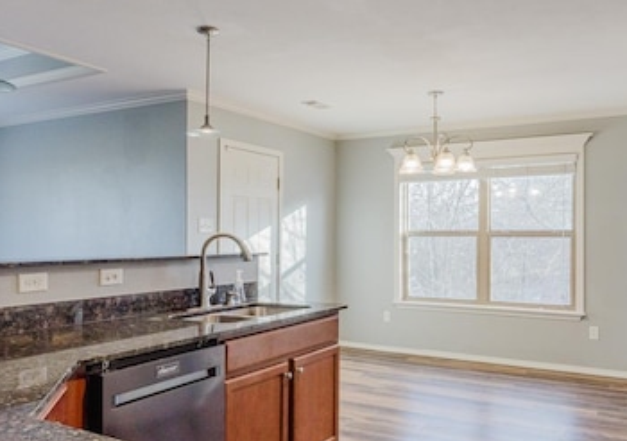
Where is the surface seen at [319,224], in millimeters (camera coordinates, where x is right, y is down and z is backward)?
(64, 55, -6437)

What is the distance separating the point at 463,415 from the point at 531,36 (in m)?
2.51

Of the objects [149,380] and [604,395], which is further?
[604,395]

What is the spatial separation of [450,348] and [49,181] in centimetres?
421

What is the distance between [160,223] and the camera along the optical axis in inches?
189

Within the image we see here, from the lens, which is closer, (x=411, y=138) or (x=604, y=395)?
(x=604, y=395)

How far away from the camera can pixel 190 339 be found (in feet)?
7.22

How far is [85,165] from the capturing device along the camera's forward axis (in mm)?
5279

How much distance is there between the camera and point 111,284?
2.73 meters

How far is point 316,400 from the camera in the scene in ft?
9.91

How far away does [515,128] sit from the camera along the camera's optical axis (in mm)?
5723

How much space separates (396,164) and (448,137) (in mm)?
629

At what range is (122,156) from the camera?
16.5 ft

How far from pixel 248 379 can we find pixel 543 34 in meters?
2.49

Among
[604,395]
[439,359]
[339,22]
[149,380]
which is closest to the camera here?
[149,380]

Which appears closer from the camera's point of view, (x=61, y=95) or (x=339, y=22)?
(x=339, y=22)

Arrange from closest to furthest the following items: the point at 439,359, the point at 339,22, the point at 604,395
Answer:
the point at 339,22 → the point at 604,395 → the point at 439,359

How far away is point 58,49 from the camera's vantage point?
3.67 m

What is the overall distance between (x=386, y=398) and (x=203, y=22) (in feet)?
9.83

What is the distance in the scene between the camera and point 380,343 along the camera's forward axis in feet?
20.9

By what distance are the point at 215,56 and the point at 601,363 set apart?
422cm

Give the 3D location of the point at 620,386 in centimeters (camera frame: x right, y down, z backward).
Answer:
(257, 139, -495)

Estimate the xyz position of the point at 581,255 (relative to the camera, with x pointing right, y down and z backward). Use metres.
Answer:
(2.44, 0.32, -5.42)
